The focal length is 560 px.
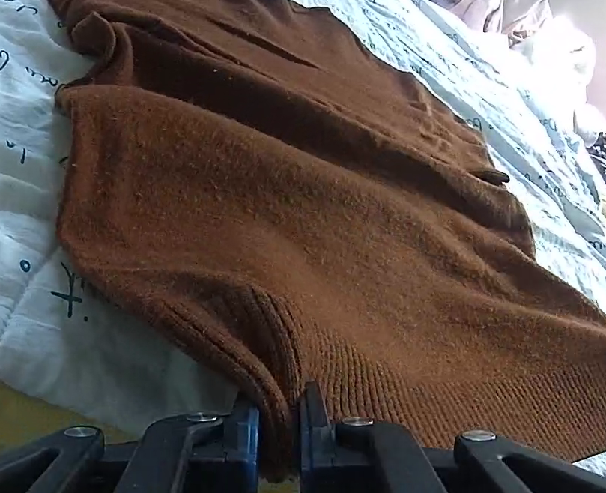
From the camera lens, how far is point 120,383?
180 mm

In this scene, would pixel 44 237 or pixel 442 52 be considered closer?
pixel 44 237

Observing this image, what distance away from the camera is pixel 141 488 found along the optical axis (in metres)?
0.07

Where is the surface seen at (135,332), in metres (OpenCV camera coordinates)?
(-0.060, 0.030, 0.192)

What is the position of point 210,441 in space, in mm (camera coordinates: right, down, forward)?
(-17, 37, 100)

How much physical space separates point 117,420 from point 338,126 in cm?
24.0

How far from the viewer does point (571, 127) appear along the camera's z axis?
1062 mm

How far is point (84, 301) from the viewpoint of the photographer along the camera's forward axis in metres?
0.19

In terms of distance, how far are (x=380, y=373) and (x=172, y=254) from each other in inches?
3.50

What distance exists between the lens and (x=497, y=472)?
0.08 m

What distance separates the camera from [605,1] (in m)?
1.94

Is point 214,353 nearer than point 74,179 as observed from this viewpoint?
Yes

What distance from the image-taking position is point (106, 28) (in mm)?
272

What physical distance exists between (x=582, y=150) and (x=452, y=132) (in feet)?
1.76

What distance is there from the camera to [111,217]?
203 millimetres

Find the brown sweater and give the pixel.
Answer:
[278, 182]

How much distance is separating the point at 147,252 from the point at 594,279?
0.49m
